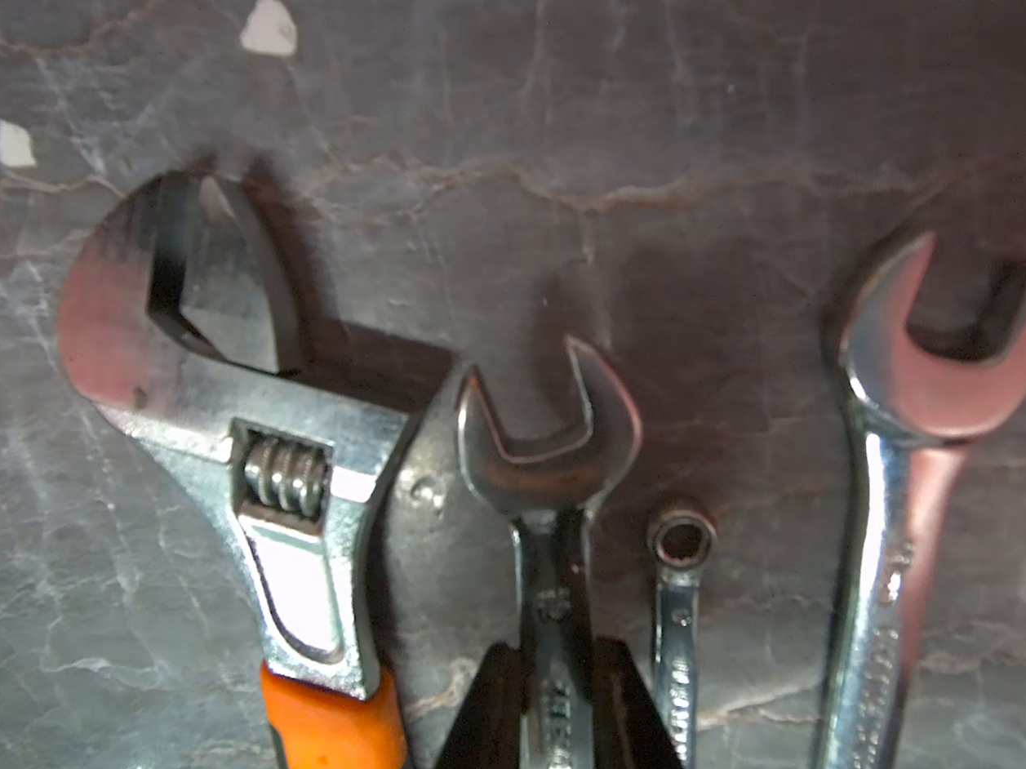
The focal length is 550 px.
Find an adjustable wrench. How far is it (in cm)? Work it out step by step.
Position in the image: (181, 343)
Edge pixels: (141, 189), (401, 724)
Apparent size = sqrt((401 - 141)^2 + (724 - 189)^2) = 595 px
True size: about 10.1 cm
Depth = focal length * true size / apparent size = 550 * 10.1 / 595 = 9.3 cm
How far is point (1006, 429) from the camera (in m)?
0.097
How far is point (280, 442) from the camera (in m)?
0.093
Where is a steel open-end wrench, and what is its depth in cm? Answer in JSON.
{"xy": [927, 404], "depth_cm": 9.0}
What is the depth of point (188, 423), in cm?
8.9
